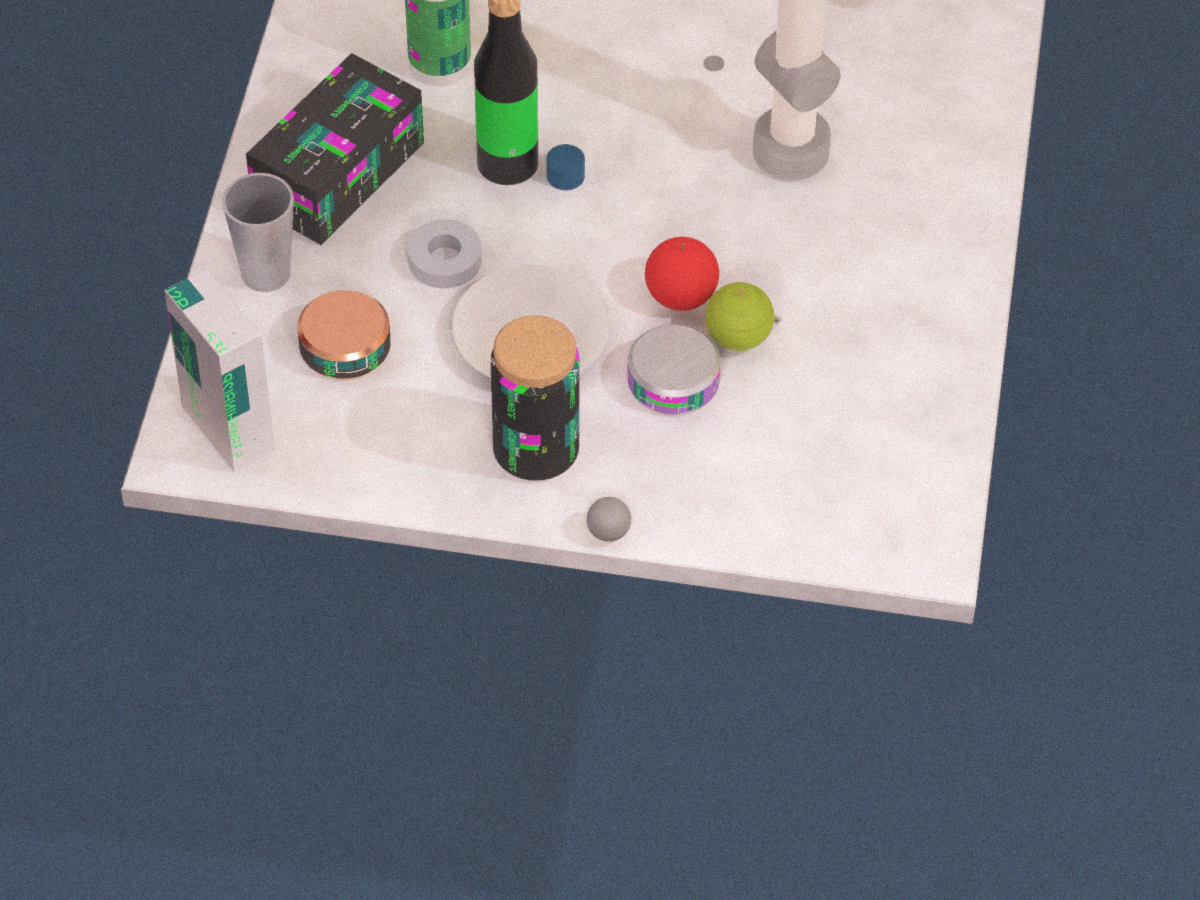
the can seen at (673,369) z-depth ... 3.01 m.
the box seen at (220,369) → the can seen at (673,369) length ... 0.42 m.
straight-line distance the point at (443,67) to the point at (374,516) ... 0.53 m.
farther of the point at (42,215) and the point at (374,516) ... The point at (42,215).
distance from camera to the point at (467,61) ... 3.27 m.
